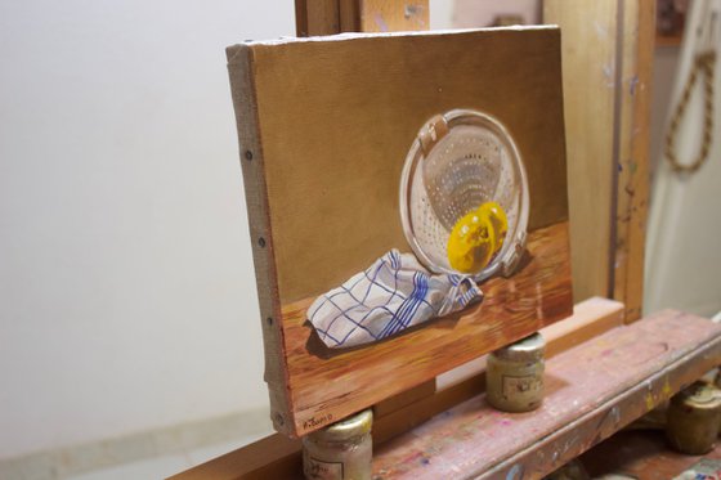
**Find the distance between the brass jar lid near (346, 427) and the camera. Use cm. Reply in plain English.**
Seen from the camera, the brass jar lid near (346, 427) lies at a depth of 93.7 centimeters.

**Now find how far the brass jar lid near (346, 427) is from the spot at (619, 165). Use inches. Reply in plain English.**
The 3D distance between the spot at (619, 165) and the brass jar lid near (346, 427) comes to 20.5 inches.

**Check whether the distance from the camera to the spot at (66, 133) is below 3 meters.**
yes

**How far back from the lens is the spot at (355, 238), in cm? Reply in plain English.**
From the lens, the spot at (355, 238) is about 93.5 centimeters away.

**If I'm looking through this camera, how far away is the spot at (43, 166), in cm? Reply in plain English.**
The z-distance from the camera to the spot at (43, 166) is 136.2 centimeters.

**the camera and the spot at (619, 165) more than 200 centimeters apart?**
no

